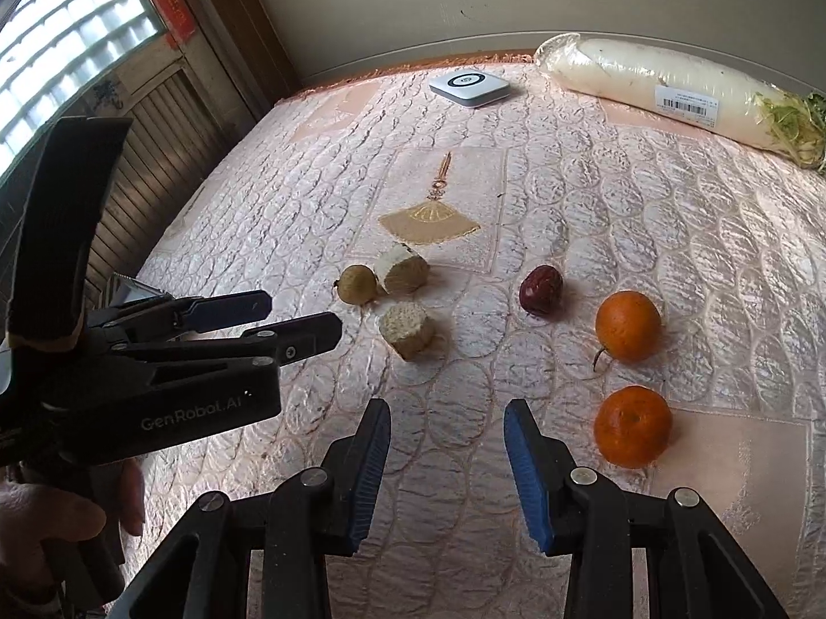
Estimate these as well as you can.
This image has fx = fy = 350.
- Verify: width of the dark red date located at column 542, row 289 > 2 inches?
- no
- quick check: the brown round fruit located at column 359, row 285 or the dark red date located at column 542, row 289 closer to cam?
- the dark red date
- how far the wrapped white radish located at column 685, row 89 from the pale cut chunk located at column 404, row 268
I need it in inches. A rough figure will do.
- About 11 inches, straight-line.
